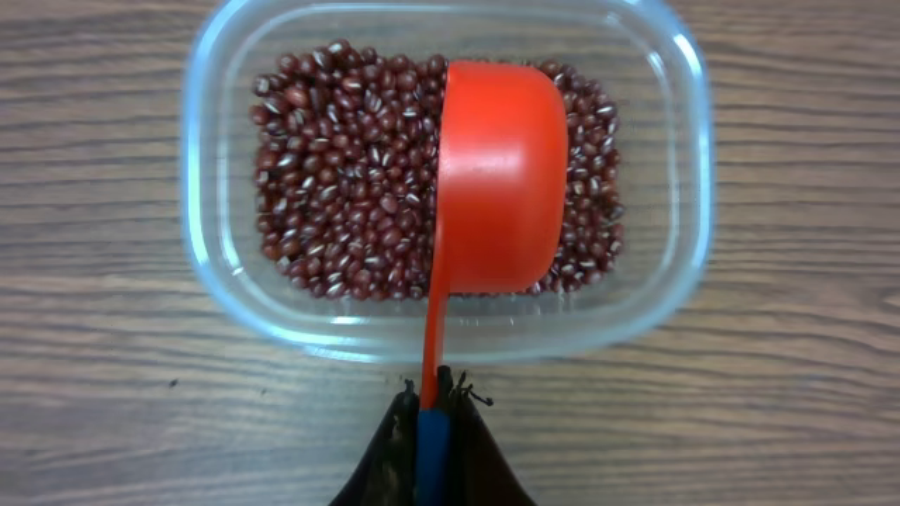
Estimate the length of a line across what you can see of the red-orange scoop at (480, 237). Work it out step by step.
Real size ≈ 2.8 cm
Endpoints: (437, 234), (556, 243)
Size in the image = √((556 − 437)² + (243 − 234)²) = 119 px
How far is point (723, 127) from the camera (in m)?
0.22
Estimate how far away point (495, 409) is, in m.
0.20
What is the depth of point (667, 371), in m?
0.21
